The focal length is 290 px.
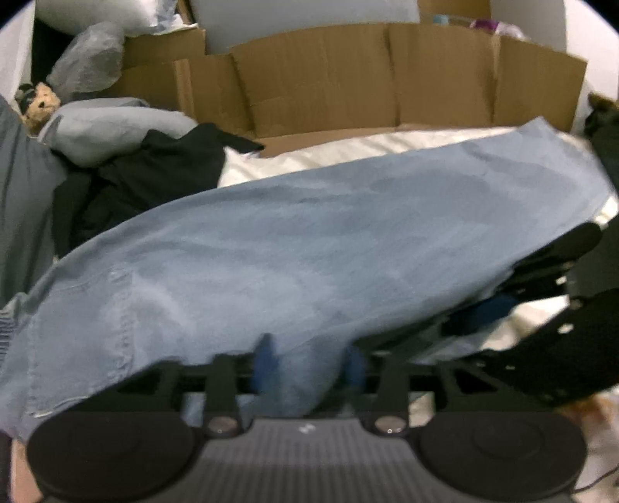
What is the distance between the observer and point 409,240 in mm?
257

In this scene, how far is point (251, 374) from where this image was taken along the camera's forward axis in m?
0.087

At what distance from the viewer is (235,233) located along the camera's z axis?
282 millimetres

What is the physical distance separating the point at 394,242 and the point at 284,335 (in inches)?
5.24

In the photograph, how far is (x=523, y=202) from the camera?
26.7 cm

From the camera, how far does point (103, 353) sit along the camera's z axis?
19.0cm

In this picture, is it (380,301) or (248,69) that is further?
(248,69)

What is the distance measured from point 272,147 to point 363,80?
23.0 cm

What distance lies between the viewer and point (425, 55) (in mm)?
405

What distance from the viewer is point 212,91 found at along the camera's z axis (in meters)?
0.499

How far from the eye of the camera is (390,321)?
20.2 centimetres

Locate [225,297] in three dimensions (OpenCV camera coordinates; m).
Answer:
(-0.072, 0.030, 0.230)

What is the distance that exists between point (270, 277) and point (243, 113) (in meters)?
0.475

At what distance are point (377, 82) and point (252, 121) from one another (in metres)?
0.283

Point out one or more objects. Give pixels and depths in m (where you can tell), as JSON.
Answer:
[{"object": "light blue jeans", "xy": [329, 247], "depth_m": 0.265}, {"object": "flattened cardboard box", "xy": [387, 77], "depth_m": 0.458}, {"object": "white bedsheet", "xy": [348, 154]}]

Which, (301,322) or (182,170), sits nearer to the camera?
(301,322)

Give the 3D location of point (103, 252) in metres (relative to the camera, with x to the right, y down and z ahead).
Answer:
(-0.237, -0.012, 0.261)

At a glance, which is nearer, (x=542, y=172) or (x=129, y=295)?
(x=129, y=295)
